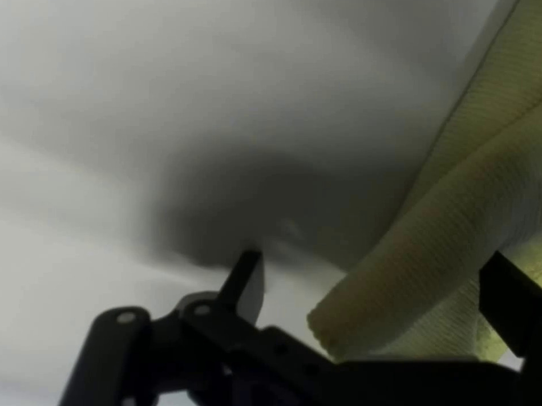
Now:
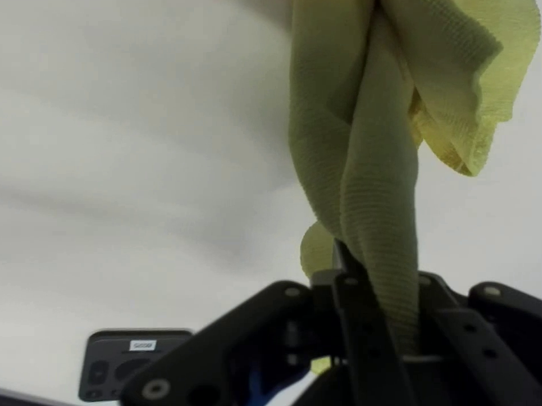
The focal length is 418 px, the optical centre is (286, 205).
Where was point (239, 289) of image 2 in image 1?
out of view
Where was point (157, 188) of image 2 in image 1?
[32, 285]
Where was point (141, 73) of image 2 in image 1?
out of view
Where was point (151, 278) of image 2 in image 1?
out of view
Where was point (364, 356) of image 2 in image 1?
on the gripper
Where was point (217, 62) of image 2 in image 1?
[125, 52]
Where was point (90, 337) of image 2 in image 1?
out of view
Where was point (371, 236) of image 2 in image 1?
moved
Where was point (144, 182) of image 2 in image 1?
[6, 273]
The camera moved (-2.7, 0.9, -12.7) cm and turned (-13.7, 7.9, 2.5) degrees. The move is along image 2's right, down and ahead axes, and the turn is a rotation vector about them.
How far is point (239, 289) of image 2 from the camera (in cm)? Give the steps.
Match in image 1: out of view, so can't triangulate
Estimated depth ≈ 34.2 cm
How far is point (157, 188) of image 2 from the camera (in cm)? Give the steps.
Match in image 1: (32, 285)
Lens distortion: small
Corrected for the turn = (32, 285) rotated by (13.7, -7.9, -2.5) degrees = (-46, 200)
Shift in x = -46 - 157 = -203 px
Pixels from centre = -46 - 286 = -332 px
Depth = (focal length * move right - pixels from centre * move ahead) / shift = (418 * (-2.7) - (-332) * (-12.7)) / (-203) = (-1128.6 - 4216.4) / (-203) = -5345 / (-203) = 26.3 cm
